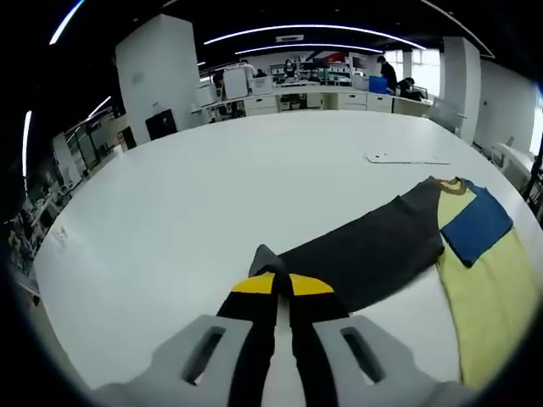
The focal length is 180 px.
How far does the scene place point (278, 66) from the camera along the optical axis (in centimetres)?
465.8

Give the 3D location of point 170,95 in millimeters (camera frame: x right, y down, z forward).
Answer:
(-1602, -1555, 1940)

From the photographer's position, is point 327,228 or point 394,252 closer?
point 394,252

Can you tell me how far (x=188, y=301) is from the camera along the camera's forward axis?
180mm

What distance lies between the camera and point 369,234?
0.733 feet

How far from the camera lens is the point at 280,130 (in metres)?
0.641

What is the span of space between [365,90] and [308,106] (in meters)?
2.387

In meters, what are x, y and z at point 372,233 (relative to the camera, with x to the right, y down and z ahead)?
(0.130, 0.046, 0.223)

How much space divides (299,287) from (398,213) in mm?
236

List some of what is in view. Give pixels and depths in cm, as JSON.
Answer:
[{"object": "strip", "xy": [405, 158], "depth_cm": 38.8}, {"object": "dark grey sleeve", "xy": [365, 254], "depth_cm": 20.0}]

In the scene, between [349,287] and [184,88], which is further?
[184,88]

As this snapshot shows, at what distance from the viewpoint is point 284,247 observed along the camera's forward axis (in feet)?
0.790

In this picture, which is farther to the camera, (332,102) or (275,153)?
(332,102)

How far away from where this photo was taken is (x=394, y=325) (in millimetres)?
128

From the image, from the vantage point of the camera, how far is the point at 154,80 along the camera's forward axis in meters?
1.677

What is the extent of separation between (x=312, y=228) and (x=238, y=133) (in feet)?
1.889

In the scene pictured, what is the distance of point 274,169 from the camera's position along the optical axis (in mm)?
419

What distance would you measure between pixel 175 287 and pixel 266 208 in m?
0.200
